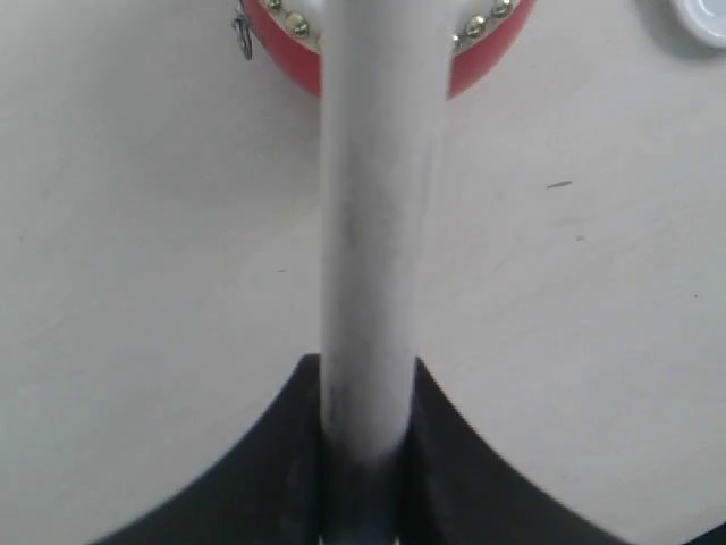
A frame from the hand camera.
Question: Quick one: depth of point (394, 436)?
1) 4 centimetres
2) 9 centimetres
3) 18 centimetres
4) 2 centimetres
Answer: 2

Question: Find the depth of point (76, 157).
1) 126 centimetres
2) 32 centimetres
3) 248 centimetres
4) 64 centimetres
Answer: 2

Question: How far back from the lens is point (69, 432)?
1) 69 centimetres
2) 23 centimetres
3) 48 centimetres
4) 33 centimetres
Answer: 4

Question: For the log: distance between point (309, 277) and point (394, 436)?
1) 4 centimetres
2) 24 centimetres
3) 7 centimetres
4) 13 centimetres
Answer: 2

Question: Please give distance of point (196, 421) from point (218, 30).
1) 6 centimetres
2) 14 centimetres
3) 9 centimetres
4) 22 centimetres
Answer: 4

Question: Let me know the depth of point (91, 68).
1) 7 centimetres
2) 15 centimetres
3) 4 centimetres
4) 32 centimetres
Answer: 4

